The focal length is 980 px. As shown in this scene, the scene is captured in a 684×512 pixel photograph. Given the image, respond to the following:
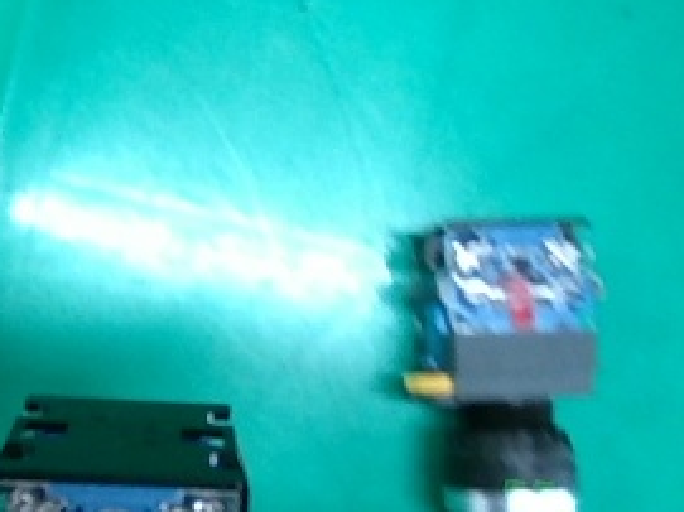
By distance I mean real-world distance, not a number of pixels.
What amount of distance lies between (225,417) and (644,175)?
0.151m

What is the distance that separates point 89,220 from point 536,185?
113mm

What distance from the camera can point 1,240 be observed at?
0.228m

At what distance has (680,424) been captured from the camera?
26.3 centimetres

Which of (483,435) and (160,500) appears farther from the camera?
(483,435)

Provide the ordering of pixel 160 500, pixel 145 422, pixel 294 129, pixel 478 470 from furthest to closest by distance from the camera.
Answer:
pixel 294 129 → pixel 478 470 → pixel 145 422 → pixel 160 500

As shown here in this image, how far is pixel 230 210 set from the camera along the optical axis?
0.789 feet

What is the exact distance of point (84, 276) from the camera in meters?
0.232

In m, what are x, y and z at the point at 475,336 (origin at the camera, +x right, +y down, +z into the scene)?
(0.028, 0.018, 0.222)

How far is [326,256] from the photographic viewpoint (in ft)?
0.804

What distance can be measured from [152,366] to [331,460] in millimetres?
50

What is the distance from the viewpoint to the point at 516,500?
0.221 m

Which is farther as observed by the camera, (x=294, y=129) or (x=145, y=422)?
(x=294, y=129)

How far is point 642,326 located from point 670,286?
0.042 feet

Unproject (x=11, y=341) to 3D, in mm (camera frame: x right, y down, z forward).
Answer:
(-80, 21, 228)

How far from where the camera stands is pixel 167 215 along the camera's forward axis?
0.778 feet

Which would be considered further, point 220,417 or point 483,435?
point 483,435

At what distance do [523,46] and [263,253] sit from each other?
85 millimetres

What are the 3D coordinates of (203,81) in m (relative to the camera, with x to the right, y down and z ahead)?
(-0.035, -0.043, 0.240)

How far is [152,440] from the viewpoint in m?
0.141

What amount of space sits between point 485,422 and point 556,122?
3.21 inches

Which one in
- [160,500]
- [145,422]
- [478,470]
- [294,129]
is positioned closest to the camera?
[160,500]

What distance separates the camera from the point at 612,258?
0.261 m
